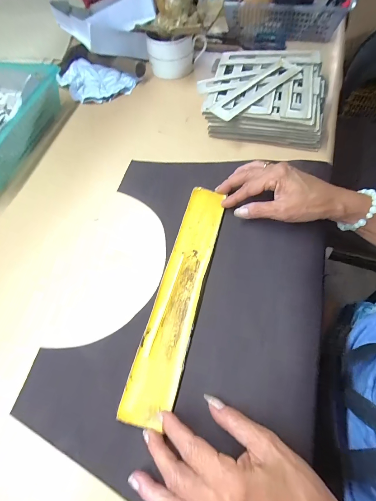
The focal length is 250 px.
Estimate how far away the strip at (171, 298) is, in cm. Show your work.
Edge pixels: (216, 192), (137, 427)
Real size ~ 27.5 cm
Apparent size = sqrt((216 - 137)**2 + (427 - 192)**2) = 248 px
Distance from the camera = focal length * real size / apparent size = 250 * 27.5 / 248 = 27.7 cm
